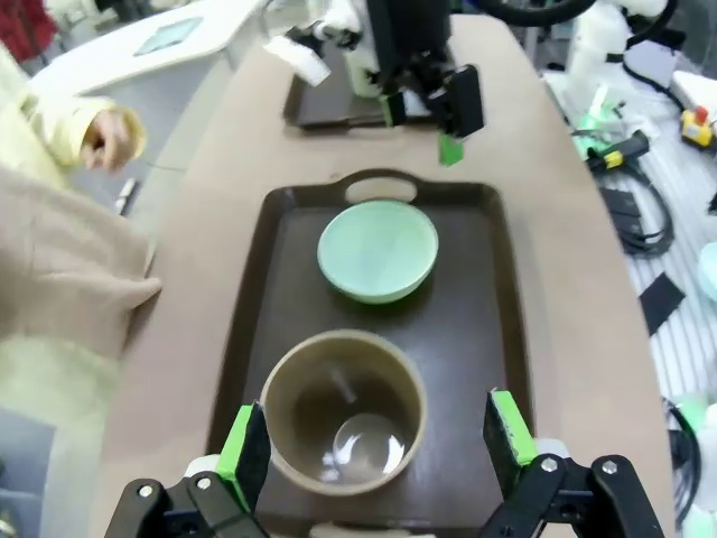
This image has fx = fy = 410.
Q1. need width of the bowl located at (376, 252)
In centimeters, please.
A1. 11.4 centimeters

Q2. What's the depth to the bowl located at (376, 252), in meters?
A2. 0.389 meters

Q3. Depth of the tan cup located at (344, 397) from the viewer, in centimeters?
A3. 31.3 centimeters

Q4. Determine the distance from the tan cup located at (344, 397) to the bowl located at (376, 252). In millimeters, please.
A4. 144 millimeters

